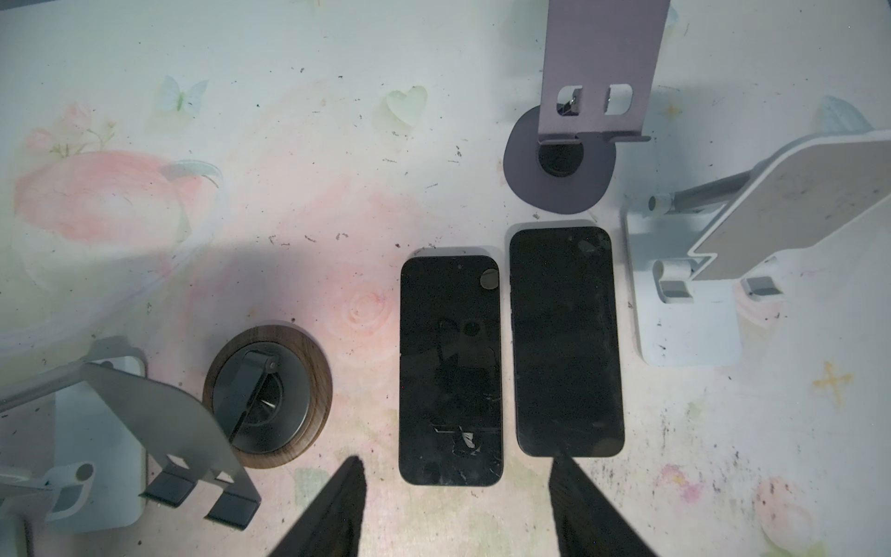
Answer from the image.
- Check whether the width of the phone near (450,293) is under 40 mm. (yes/no)
= no
- How far apart, point to point, are the white folding stand near (706,235) and the phone near (450,293) (millimetres)? Digits only.
= 150
- How far off is the white folding stand near (706,235) from whoever took this picture (millimetres)? Digits only.
= 155
